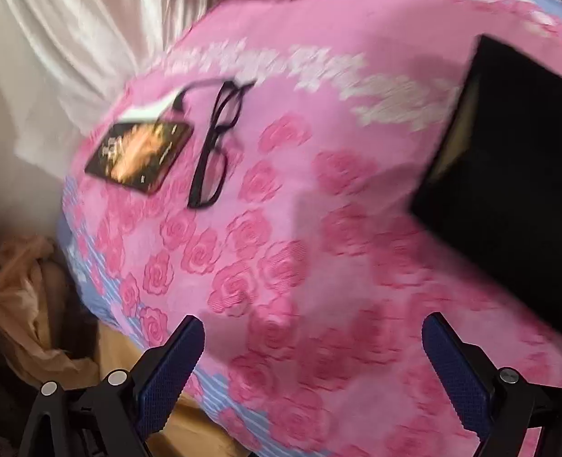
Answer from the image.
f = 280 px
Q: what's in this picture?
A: a pair of dark-framed glasses, a phone-like rectangular item and a big black object lie on pink rose-patterned fabric, with two dark gripper fingers at the bottom.
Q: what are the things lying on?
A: pink fabric with a rose pattern
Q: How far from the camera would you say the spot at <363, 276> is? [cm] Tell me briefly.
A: Maybe 14.4 cm.
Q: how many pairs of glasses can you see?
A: just one pair
